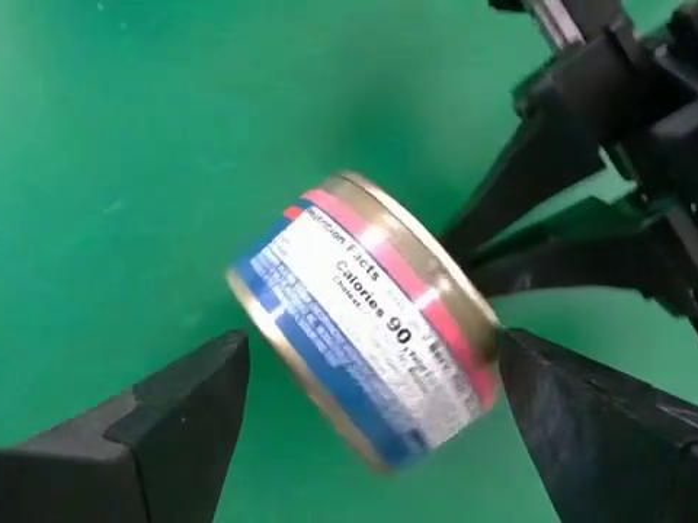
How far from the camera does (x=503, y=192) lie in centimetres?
12.9

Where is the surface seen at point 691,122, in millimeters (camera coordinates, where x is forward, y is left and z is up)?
(102, -73, 30)

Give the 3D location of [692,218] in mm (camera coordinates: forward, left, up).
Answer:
(116, -84, 10)

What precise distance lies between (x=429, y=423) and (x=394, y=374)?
1.6 cm

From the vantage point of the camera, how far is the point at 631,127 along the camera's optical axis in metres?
0.116

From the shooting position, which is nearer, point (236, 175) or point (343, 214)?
point (343, 214)

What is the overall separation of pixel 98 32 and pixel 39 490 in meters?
0.189

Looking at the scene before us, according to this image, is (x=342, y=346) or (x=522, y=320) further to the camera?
(x=522, y=320)

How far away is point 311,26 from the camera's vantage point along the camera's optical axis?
0.196m

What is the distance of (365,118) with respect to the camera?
19.4 cm

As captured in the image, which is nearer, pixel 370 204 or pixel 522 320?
pixel 370 204

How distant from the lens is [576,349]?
196 mm

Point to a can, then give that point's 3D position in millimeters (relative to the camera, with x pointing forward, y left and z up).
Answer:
(365, 342), at (103, -4, -18)

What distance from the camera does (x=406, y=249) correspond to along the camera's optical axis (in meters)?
0.106

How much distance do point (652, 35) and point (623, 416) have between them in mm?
94

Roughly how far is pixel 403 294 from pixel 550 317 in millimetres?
117

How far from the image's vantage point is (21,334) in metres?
0.158

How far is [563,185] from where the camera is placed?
0.120m
